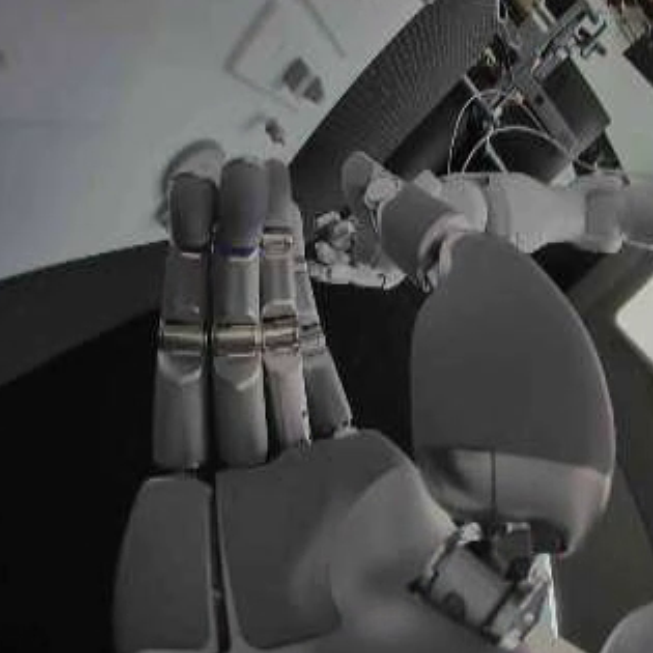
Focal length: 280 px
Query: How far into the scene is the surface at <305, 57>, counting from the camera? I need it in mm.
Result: 197 millimetres
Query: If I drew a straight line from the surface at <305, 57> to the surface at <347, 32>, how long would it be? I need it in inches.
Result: 1.8 inches
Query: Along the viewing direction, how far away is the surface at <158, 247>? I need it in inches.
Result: 10.9 inches
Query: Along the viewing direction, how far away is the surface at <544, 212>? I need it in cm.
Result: 35.0 centimetres
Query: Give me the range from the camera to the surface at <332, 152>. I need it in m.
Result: 0.402 metres
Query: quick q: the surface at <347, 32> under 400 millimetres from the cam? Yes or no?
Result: yes
